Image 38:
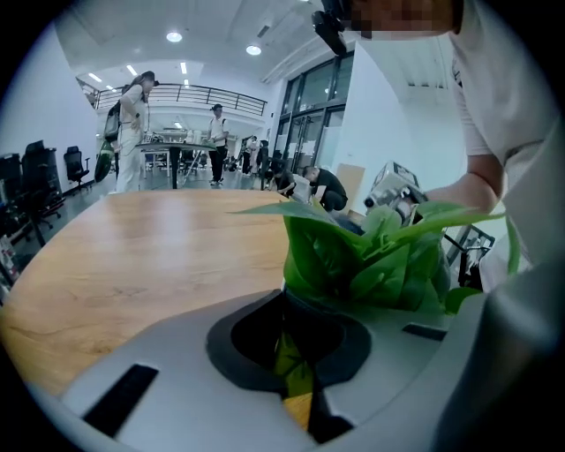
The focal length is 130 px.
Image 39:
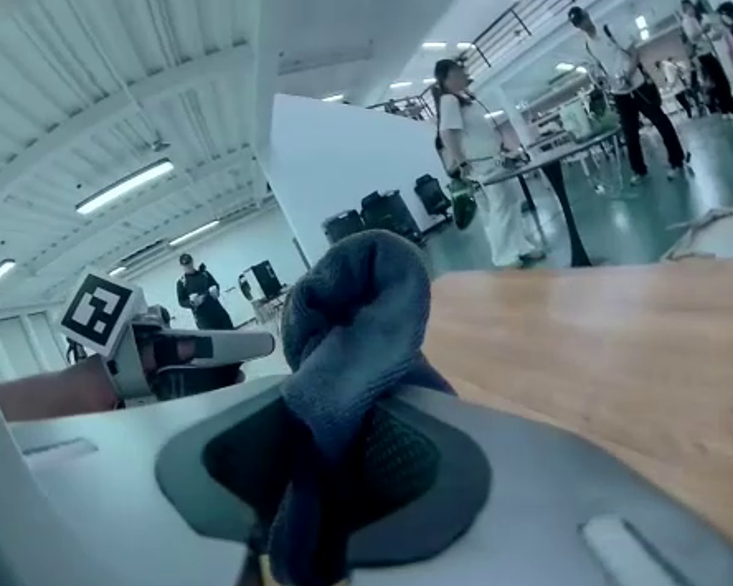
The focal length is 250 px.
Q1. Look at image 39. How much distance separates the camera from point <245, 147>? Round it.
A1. It's about 3.0 meters away.

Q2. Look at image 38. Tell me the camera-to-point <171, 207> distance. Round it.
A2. I'd estimate 0.4 meters.

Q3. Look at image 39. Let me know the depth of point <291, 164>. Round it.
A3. Approximately 3.3 meters.

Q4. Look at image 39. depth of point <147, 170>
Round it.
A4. I'd say 1.8 meters.

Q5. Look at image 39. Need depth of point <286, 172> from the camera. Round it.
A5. Roughly 3.2 meters from the viewpoint.

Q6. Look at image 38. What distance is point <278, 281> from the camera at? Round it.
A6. Approximately 0.2 meters.

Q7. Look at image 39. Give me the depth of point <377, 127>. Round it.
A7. It's 4.3 meters away.

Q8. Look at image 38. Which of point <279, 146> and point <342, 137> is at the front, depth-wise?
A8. That would be point <342, 137>.

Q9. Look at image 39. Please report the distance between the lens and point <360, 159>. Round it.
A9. 4.0 meters or so.

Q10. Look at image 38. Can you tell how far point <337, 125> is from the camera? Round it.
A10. 3.0 meters or so.

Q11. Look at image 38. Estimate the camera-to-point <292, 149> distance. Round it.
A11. Approximately 4.5 meters.

